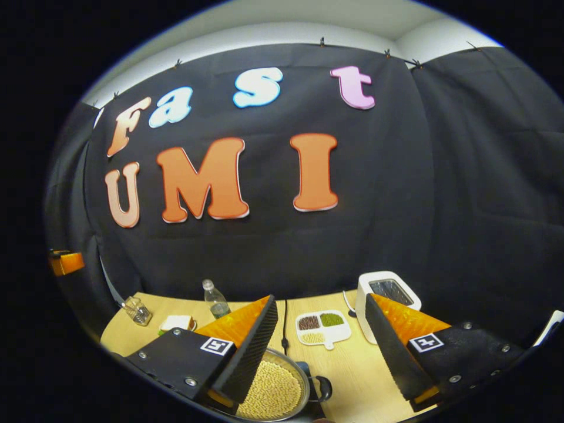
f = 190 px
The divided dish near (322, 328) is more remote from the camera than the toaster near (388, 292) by 65 millimeters.
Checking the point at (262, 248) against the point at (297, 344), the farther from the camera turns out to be the point at (262, 248).
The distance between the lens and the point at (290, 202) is 681 millimeters.
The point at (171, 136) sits 628 millimeters from the camera.
